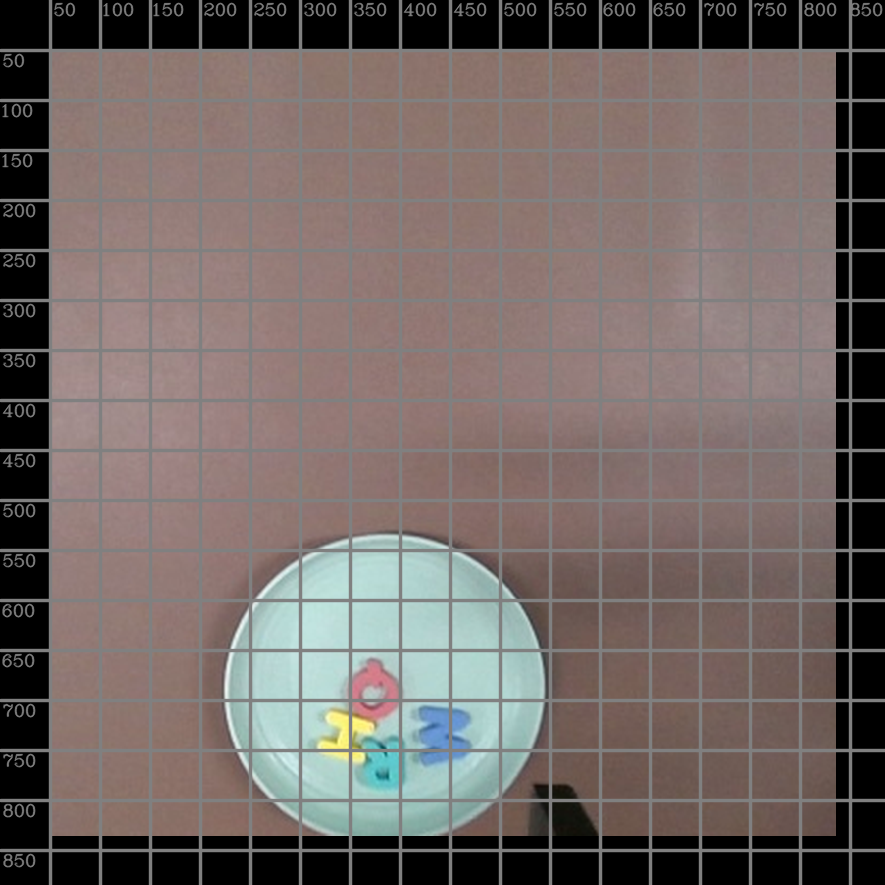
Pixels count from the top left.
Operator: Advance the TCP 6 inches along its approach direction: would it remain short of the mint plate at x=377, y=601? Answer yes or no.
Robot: Yes
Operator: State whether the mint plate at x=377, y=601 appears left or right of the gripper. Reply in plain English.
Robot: Right, judging by the image.
